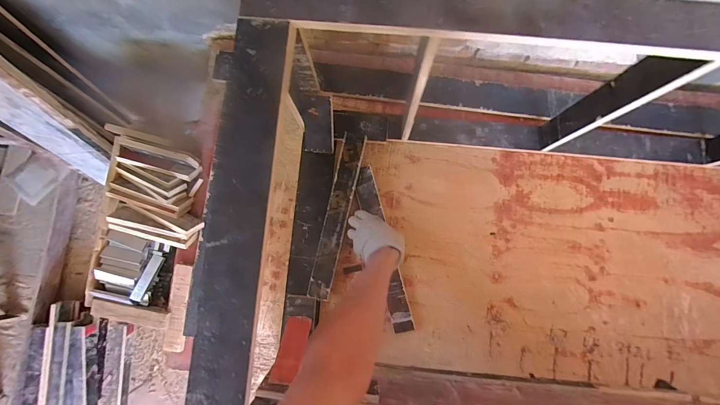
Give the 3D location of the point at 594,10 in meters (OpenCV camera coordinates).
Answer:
(0.258, -0.211, 0.343)

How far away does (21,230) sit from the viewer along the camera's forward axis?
124.1 centimetres

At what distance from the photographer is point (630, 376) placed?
68.5 cm

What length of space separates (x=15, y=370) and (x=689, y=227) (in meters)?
2.171

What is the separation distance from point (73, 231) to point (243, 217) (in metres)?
1.494

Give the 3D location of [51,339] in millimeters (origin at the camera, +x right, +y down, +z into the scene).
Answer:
(-1178, 523, 1192)

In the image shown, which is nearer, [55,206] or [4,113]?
[4,113]

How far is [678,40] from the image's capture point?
1.113ft

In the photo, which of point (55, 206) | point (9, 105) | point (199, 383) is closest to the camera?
point (199, 383)

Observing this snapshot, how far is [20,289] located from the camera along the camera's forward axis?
47.29 inches

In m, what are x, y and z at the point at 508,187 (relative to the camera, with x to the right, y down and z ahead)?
(0.347, -0.036, 0.729)

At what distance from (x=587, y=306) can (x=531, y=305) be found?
0.412 feet

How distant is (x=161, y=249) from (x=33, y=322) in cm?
96.6

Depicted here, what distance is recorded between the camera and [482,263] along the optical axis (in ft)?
2.338

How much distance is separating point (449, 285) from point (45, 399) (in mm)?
1570

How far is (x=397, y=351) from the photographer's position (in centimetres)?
68.1

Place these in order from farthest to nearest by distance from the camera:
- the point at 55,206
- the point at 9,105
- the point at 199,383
1. the point at 55,206
2. the point at 9,105
3. the point at 199,383

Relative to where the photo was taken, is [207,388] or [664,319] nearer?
[207,388]

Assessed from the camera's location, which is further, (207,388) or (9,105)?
(9,105)

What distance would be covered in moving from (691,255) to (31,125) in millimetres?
1578

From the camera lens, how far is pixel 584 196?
2.388 feet

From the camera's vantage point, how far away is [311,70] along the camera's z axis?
546 millimetres

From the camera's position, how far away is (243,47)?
0.346 m
